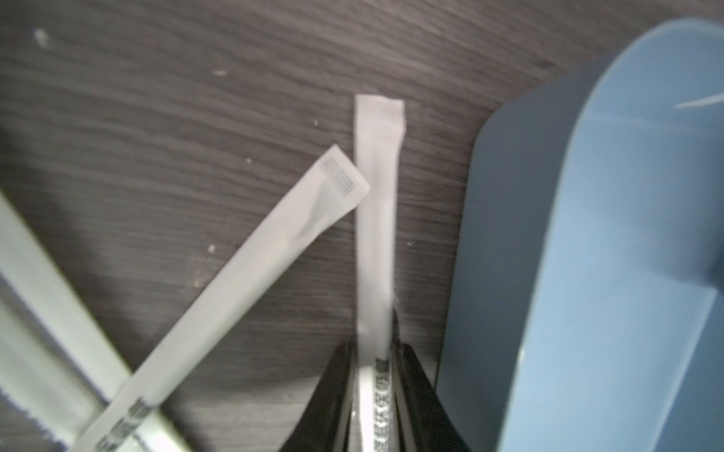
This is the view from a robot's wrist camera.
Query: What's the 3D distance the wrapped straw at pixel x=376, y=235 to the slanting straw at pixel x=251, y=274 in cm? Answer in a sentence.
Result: I'd say 4.0 cm.
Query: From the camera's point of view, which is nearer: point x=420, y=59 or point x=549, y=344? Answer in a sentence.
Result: Point x=420, y=59 is nearer.
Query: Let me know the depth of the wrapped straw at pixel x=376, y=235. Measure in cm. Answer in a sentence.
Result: The camera is 8.2 cm from the wrapped straw at pixel x=376, y=235.
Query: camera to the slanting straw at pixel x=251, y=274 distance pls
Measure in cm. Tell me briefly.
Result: Approximately 7.6 cm.
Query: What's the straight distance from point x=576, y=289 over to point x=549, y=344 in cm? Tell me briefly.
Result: 2.6 cm or so.
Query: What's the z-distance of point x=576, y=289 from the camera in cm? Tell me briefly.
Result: 10.9 cm.
